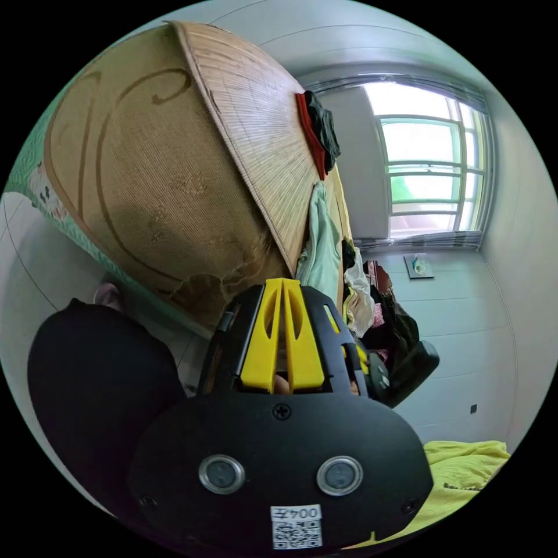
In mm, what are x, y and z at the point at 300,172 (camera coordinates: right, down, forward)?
(42, -234, 296)

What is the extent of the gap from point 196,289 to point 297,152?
340mm

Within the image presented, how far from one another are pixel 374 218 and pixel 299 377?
8.595ft

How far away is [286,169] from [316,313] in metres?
0.240

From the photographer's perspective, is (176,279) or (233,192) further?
(176,279)

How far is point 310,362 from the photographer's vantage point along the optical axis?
0.068 metres

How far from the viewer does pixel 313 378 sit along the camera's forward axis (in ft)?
0.203

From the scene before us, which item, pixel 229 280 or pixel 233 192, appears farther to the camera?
pixel 229 280

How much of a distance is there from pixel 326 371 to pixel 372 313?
88.9cm

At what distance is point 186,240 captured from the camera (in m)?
0.135

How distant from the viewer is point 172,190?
4.10 inches

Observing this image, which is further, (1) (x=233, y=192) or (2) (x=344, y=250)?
(2) (x=344, y=250)

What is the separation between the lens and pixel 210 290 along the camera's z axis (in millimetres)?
184

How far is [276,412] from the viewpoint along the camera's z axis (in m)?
0.048

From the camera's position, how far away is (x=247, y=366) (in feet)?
0.216

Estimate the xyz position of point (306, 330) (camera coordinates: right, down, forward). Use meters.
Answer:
(0.013, 0.024, 0.083)

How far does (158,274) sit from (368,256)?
2.884 m

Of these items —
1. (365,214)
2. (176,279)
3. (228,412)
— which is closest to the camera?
(228,412)

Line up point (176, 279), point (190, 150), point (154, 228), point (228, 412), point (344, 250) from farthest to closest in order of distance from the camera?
point (344, 250) → point (176, 279) → point (154, 228) → point (190, 150) → point (228, 412)

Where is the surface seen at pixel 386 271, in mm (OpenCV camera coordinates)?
(1618, -210, 2213)

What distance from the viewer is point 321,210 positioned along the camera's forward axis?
0.343 meters

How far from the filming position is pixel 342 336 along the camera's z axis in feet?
0.260

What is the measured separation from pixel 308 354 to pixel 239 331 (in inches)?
1.42
